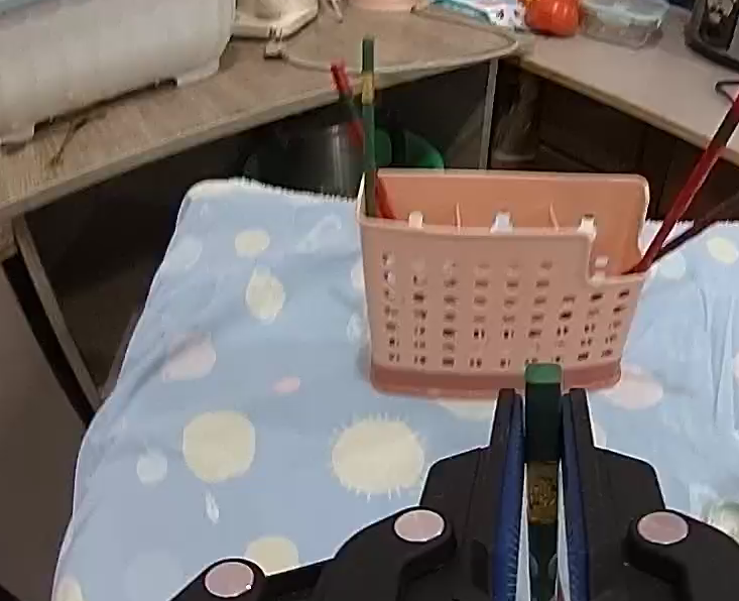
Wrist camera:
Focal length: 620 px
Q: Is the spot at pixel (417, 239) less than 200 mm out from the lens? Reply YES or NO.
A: NO
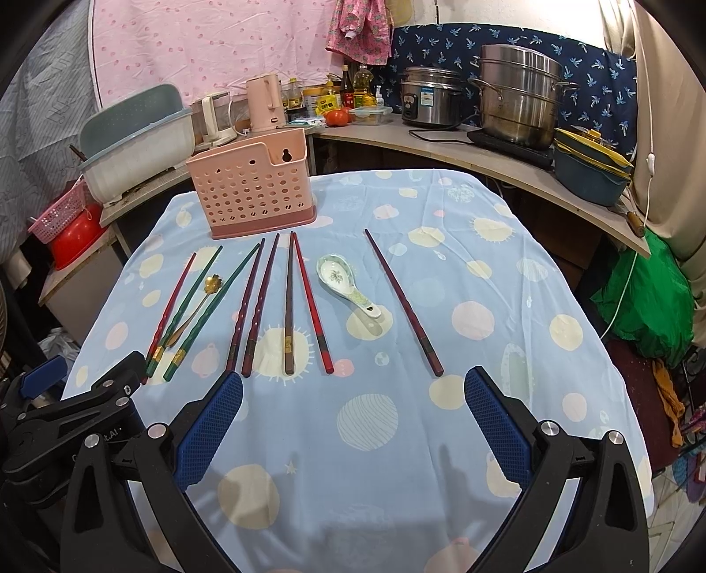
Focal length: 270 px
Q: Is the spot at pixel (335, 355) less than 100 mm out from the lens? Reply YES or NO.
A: NO
